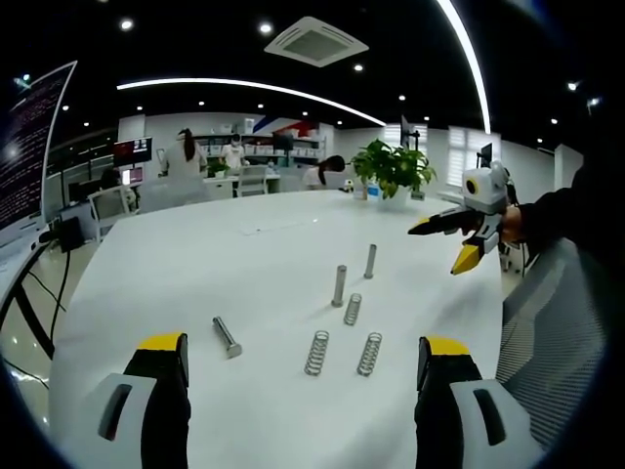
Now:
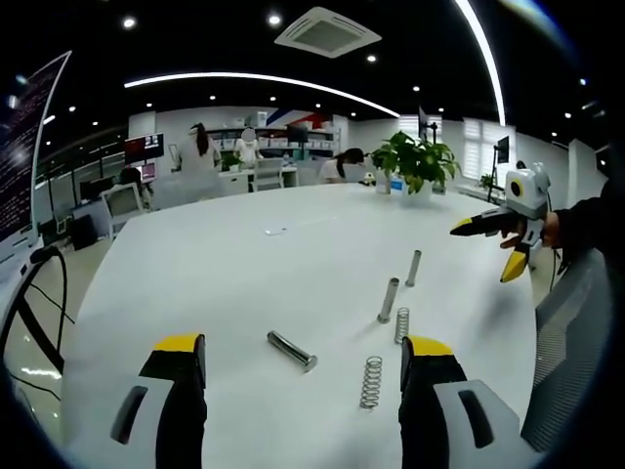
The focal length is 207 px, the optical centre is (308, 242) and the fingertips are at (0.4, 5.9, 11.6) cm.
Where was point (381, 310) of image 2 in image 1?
[334, 296]
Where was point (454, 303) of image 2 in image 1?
[411, 294]
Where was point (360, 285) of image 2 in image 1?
[320, 277]
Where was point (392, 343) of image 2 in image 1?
[342, 323]
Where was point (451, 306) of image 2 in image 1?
[407, 296]
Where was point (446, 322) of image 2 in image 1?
[400, 310]
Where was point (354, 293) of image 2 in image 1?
[314, 283]
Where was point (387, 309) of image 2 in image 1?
[339, 294]
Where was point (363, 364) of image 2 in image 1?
[312, 338]
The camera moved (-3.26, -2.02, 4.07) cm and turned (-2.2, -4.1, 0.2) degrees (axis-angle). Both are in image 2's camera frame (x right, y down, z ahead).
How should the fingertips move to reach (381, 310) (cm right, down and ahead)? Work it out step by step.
Same point in image 1: (334, 296)
Lens distortion: too large to triangulate
Depth ~ 22.8 cm
Right of the camera ~ 8.8 cm
Down from the camera ~ 8.1 cm
Offset = (right, down, depth) - fingertips = (8.8, 8.1, 22.8) - (0.4, 5.9, 11.6) = (8.4, 2.2, 11.2) cm
Is that point where the fingertips would close? no
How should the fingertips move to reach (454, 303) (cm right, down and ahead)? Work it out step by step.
Same point in image 1: (411, 294)
Lens distortion: too large to triangulate
Depth ~ 24.2 cm
Right of the camera ~ 21.8 cm
Down from the camera ~ 9.1 cm
Offset = (right, down, depth) - fingertips = (21.8, 9.1, 24.2) - (0.4, 5.9, 11.6) = (21.4, 3.2, 12.6) cm
Is that point where the fingertips would close? no
